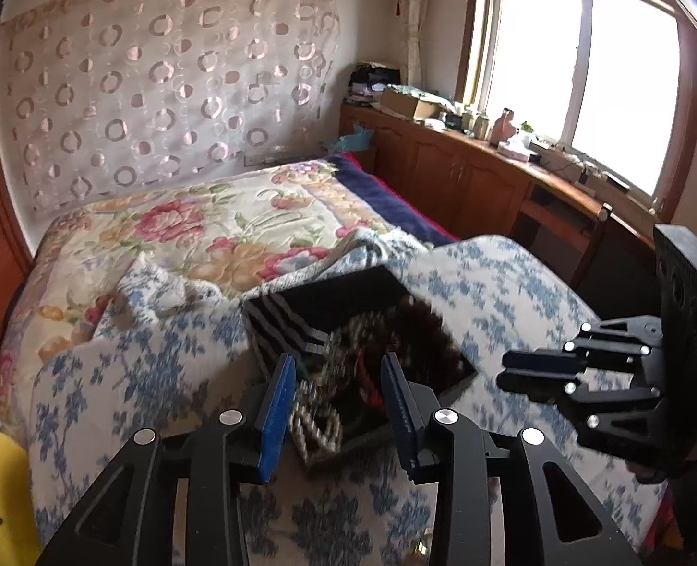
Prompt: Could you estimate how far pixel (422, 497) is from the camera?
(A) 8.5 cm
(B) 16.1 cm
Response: (B) 16.1 cm

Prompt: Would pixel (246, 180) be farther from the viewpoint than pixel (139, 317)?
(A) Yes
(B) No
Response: (A) Yes

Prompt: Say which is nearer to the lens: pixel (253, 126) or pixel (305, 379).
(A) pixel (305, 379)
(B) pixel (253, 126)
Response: (A) pixel (305, 379)

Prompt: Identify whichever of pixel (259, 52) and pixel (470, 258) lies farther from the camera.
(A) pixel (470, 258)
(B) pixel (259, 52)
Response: (B) pixel (259, 52)

